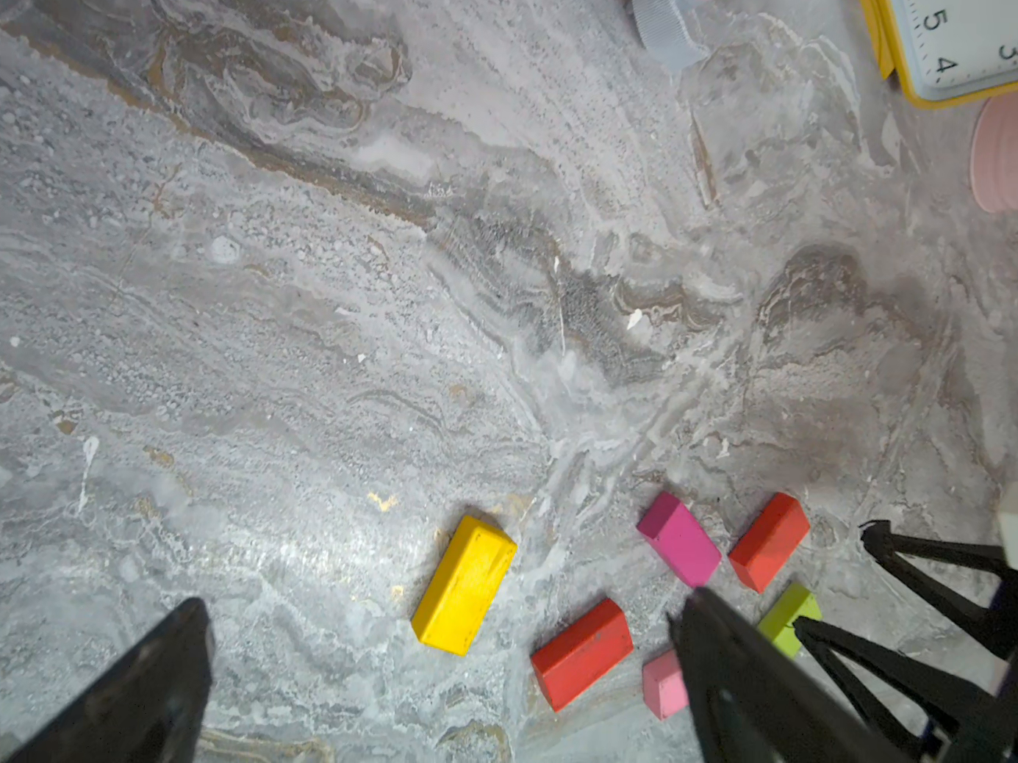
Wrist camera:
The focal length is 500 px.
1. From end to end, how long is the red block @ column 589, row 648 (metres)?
~0.061 metres
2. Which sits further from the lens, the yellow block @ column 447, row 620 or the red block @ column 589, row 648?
The red block
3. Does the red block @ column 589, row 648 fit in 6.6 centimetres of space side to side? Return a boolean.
True
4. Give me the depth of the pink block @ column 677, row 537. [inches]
~11.7 inches
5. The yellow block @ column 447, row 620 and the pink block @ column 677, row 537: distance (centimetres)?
~14.9 centimetres
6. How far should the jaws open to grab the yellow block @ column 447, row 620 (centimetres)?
~3.2 centimetres
